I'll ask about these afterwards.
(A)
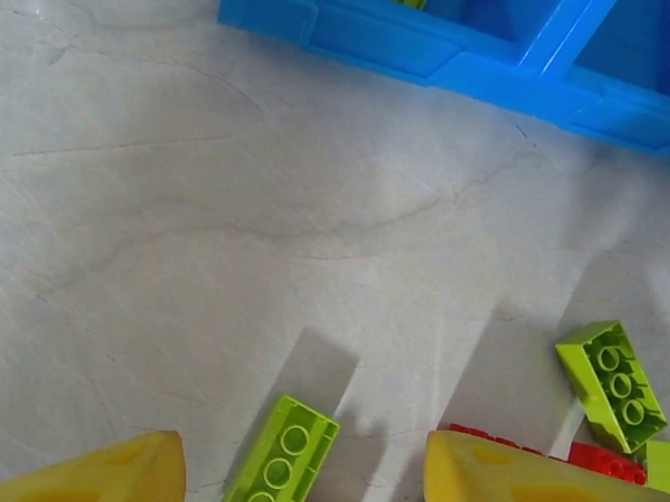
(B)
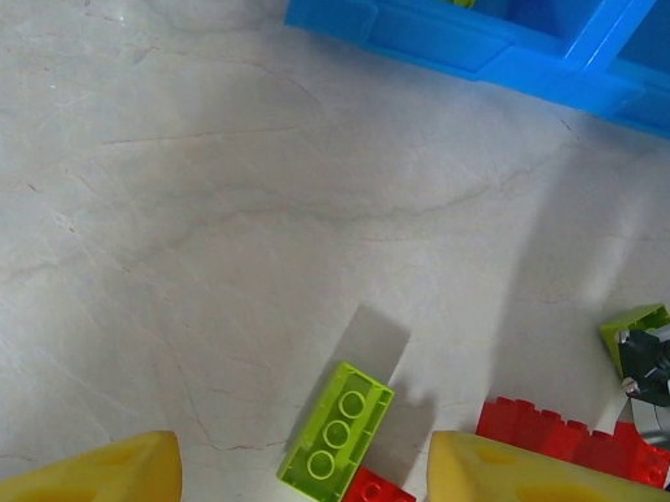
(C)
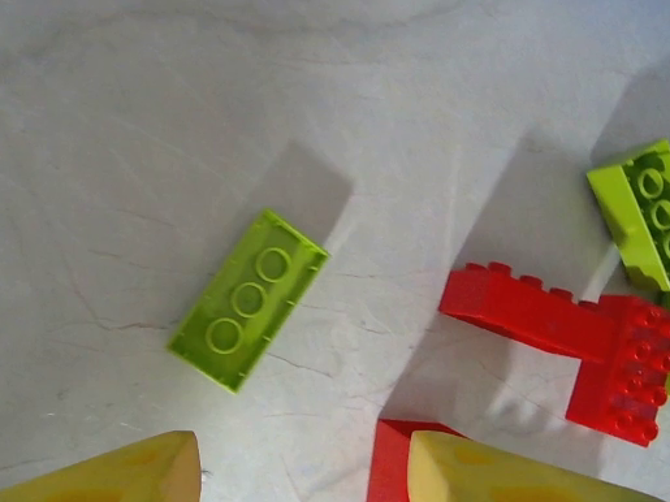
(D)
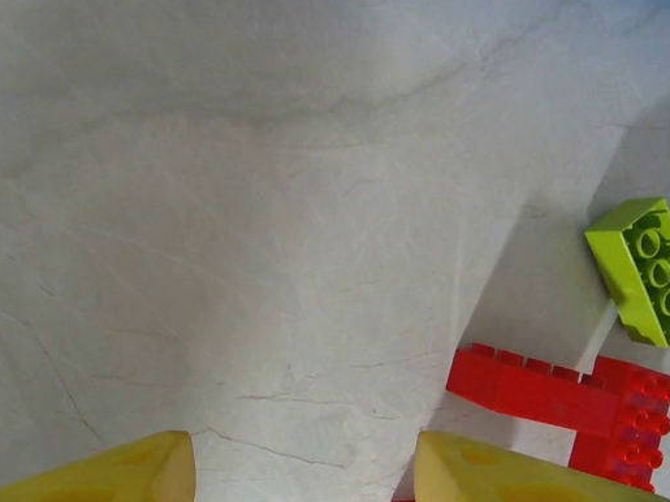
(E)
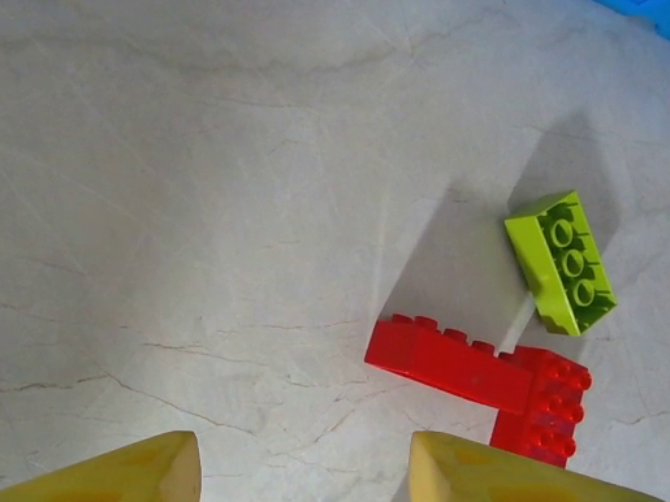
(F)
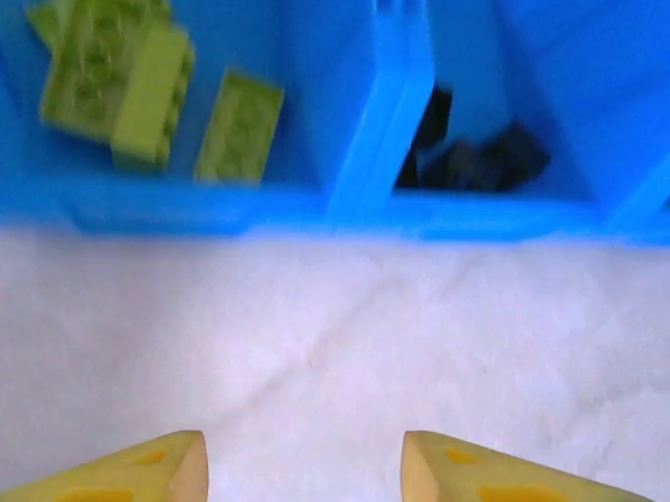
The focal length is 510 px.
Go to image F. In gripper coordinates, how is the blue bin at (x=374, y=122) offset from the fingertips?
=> To bring the fingertips to the blue bin at (x=374, y=122), the gripper must move 2.5 cm to the right, 4.0 cm up and 11.1 cm forward.
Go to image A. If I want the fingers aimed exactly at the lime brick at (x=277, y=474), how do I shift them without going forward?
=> Aiming the tool tip at the lime brick at (x=277, y=474) without moving forward requires 1.0 cm to the left and 11.0 cm down.
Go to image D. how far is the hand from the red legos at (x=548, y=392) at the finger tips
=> Measured at the fingertips, my distance to the red legos at (x=548, y=392) is 14.8 cm.
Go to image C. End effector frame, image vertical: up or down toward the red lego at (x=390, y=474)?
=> In the gripper's camera frame, the direction toward the red lego at (x=390, y=474) is down.
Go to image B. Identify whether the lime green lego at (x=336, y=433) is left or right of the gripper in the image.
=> Aligning the TCP with the lime green lego at (x=336, y=433) requires a shift to the right.
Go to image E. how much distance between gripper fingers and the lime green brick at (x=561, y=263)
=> From the end effector fingertips to the lime green brick at (x=561, y=263) it is 19.7 cm.
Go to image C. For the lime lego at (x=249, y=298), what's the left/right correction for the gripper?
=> Taken left-right from the claw, the lime lego at (x=249, y=298) is located 1.9 cm to the left.
